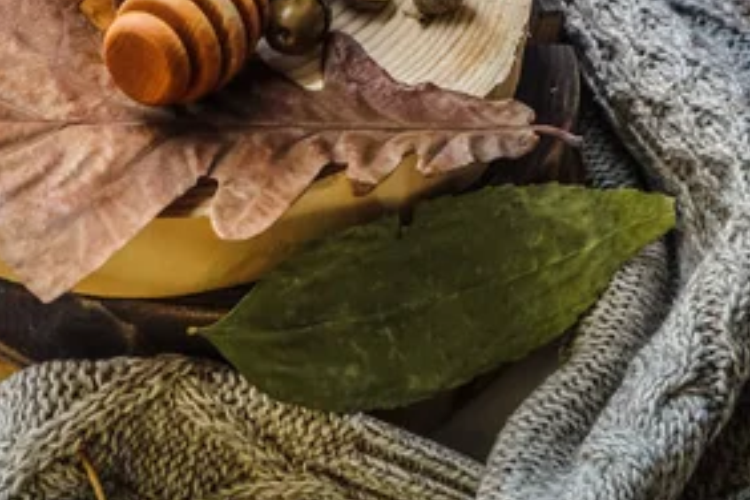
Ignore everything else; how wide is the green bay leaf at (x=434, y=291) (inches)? 1.3 in.
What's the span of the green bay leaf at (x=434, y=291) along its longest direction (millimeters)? 92 mm.
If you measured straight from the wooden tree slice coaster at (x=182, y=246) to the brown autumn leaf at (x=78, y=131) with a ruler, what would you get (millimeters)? 30 mm.
